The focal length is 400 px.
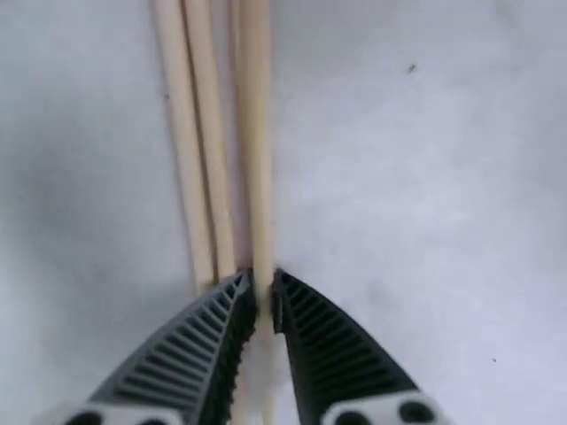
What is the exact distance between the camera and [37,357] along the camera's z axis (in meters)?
0.14

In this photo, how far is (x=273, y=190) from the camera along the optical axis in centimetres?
11.2

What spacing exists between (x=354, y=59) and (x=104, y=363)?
5.07 inches

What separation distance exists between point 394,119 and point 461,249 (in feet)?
0.15

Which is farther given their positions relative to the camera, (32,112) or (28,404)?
(28,404)

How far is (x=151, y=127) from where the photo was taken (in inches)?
4.11

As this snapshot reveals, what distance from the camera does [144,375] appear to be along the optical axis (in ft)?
0.29

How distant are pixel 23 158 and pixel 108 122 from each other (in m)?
0.03

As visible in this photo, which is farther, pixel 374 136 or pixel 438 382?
pixel 438 382

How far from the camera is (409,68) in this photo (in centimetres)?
9.7

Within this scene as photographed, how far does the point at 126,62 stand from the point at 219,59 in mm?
23

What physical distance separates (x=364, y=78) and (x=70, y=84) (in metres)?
0.07

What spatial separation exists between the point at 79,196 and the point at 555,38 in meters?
0.13

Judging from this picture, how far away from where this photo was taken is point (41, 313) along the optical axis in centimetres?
13.2

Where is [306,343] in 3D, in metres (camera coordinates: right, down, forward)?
(0.008, 0.034, 0.100)

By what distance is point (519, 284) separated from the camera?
12.8cm

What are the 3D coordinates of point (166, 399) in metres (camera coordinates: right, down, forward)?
(-0.023, 0.040, 0.084)

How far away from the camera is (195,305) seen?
106 mm

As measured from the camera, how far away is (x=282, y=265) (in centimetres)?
12.2

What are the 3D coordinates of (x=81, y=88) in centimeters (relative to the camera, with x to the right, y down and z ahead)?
(-4.8, -2.9, 9.9)
